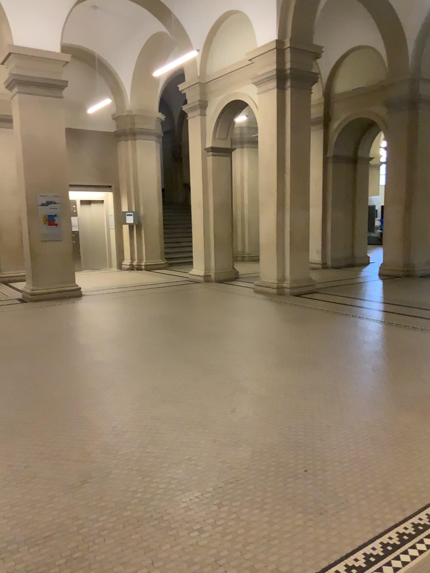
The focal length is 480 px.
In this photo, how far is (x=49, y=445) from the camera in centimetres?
326

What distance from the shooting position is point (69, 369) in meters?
4.85

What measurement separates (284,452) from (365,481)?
547 mm

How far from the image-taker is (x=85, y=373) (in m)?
4.71

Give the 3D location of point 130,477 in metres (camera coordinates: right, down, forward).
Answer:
(-0.50, 1.18, 2.85)

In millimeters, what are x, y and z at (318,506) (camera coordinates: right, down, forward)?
(553, 1201, 2529)

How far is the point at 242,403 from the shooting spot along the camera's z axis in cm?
395

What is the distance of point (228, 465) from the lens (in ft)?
9.71

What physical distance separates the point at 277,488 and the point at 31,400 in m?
2.36

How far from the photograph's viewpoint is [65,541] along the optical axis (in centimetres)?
230

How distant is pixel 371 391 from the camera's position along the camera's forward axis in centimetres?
411

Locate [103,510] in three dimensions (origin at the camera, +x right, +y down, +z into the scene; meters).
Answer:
(-0.59, 1.22, 2.53)

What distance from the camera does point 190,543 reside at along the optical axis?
226 centimetres

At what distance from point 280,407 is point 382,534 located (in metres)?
1.59

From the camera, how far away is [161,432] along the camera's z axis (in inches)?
135
